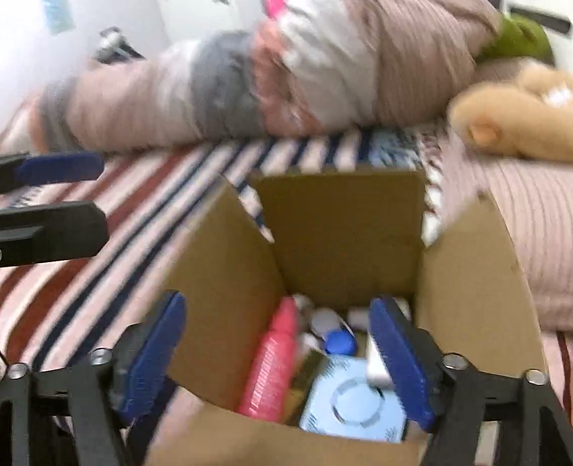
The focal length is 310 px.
| the pink spray bottle near (271, 365) z distance from camera | 0.234 m. |
| depth reading for the surface at (301, 345) | 0.270 m. |
| the open cardboard box near (219, 291) ↔ the pink spray bottle near (271, 365) distance | 0.079 m. |
| foreground pick, the open cardboard box near (219, 291) vs the surface at (154, 172) | The open cardboard box near (219, 291). |
| further back: the surface at (183, 14) or the surface at (292, 18) | The surface at (183, 14). |
| distance from camera to the surface at (414, 383) | 0.072 m. |
